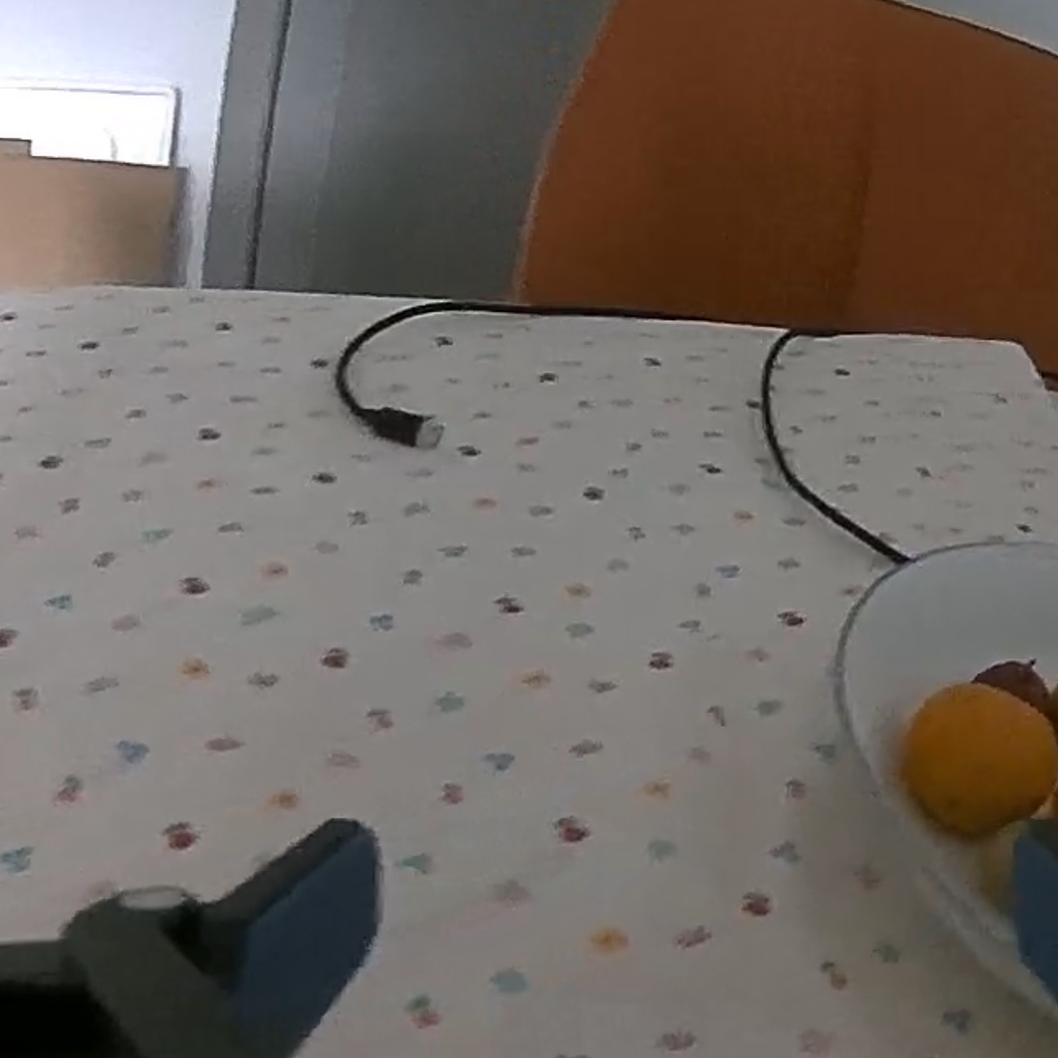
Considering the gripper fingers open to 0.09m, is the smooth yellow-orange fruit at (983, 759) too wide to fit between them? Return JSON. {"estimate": false}
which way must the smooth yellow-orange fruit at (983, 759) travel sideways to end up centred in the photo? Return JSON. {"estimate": "left"}
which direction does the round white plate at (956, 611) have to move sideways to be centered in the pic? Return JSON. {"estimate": "left"}
